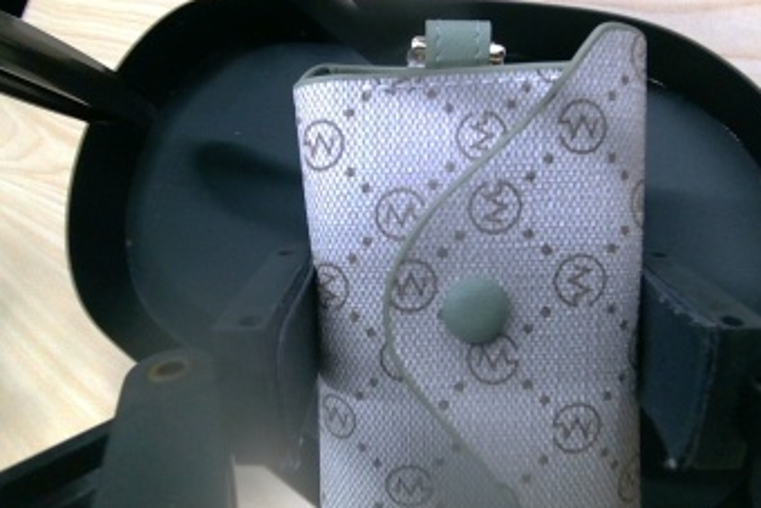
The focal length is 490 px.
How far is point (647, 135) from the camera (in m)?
0.136
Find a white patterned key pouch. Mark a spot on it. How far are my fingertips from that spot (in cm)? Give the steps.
Where the fingertips would meet: pixel (460, 271), depth ~ 11.2 cm
White patterned key pouch: pixel (473, 164), depth ~ 7.5 cm
Ahead = object depth - fingertip depth = 7.5 - 11.2 = -3.7 cm
Right of the fingertips ~ -0.1 cm
Down from the fingertips ~ -1.9 cm
Total distance = sqrt(ahead**2 + right**2 + down**2) = sqrt((-3.7)**2 + (-0.1)**2 + (-1.9)**2) = 4.2 cm
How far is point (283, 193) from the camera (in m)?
0.202
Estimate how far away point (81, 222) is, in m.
0.231
